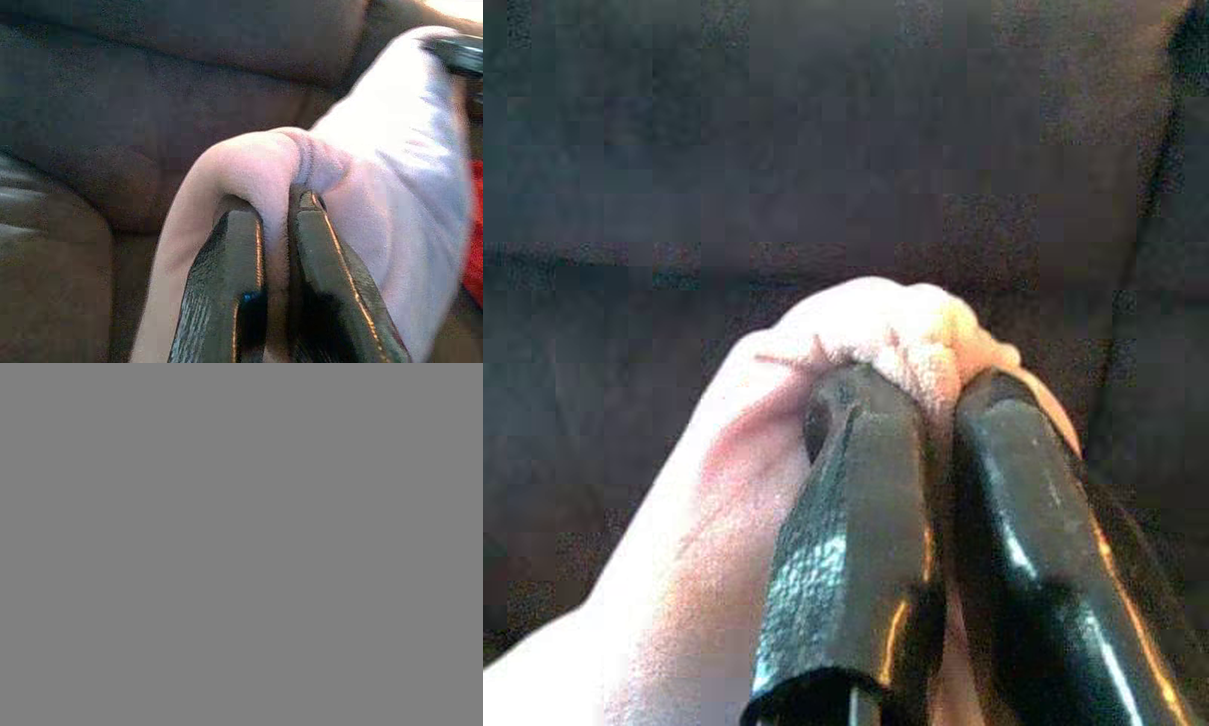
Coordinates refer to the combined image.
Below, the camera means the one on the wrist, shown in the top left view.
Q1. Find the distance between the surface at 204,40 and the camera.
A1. 0.471m or so.

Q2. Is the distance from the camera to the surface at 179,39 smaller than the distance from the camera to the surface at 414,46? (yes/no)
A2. no

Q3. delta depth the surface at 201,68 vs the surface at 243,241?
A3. That's about 0.439m.

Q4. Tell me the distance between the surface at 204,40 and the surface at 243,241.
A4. 0.471m

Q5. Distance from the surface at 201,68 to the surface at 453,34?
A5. Approximately 0.358m.

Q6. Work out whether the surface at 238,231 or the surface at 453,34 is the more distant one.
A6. The surface at 453,34 is further.

